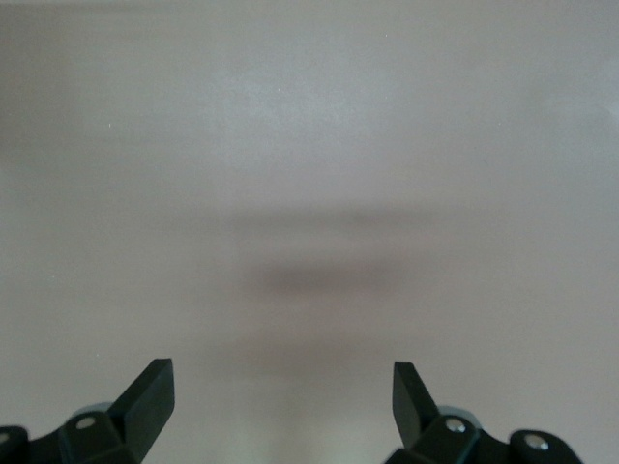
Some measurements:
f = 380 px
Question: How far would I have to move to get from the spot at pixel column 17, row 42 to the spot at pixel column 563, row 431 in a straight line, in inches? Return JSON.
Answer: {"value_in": 39.8}

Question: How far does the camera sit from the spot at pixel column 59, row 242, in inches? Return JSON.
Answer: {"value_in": 21.5}

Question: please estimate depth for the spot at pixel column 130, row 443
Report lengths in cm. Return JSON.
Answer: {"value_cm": 11.8}

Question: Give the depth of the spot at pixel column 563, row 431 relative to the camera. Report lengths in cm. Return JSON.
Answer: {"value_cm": 62.2}

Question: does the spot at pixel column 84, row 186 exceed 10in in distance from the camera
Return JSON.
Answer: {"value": true}

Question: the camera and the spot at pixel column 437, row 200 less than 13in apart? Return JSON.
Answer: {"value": false}

